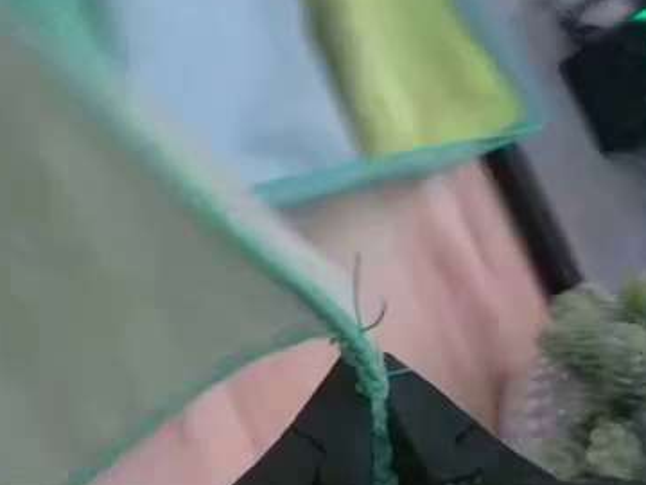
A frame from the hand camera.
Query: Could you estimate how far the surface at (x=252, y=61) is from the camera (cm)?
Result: 26.6 cm
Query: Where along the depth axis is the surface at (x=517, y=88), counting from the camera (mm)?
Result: 356 mm
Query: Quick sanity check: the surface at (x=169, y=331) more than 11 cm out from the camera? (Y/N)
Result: Y
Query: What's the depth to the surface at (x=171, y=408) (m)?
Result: 0.216 m
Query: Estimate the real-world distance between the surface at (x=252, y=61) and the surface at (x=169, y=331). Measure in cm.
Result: 12.6 cm
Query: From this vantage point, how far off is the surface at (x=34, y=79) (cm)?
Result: 22.6 cm
